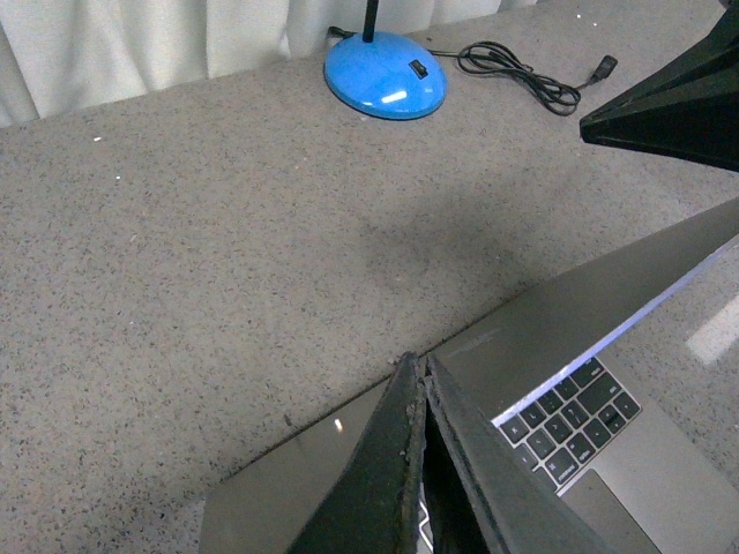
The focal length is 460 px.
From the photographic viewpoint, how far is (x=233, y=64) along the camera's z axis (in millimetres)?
482

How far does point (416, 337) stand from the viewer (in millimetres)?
359

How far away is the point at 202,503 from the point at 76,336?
0.145 metres

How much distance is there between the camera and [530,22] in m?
0.671

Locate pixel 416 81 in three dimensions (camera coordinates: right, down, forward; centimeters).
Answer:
(5.1, -21.8, 49.5)

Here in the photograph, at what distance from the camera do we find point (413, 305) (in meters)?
0.374

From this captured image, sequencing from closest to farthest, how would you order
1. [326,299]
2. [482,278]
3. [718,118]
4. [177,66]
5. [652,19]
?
1. [718,118]
2. [326,299]
3. [482,278]
4. [177,66]
5. [652,19]

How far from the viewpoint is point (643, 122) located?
16.6 centimetres

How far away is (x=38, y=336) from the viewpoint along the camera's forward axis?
12.19 inches

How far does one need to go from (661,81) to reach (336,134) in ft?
1.113

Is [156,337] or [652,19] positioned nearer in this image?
[156,337]

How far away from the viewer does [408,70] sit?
1.626 feet

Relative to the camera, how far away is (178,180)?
1.319 ft

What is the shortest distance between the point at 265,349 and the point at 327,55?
358 mm

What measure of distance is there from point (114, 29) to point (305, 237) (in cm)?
25.6

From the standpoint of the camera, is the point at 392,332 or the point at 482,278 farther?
the point at 482,278

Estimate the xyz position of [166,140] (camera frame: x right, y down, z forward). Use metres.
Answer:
(-0.188, -0.133, 0.426)

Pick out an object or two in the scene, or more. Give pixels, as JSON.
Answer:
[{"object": "black cable", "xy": [531, 75]}]
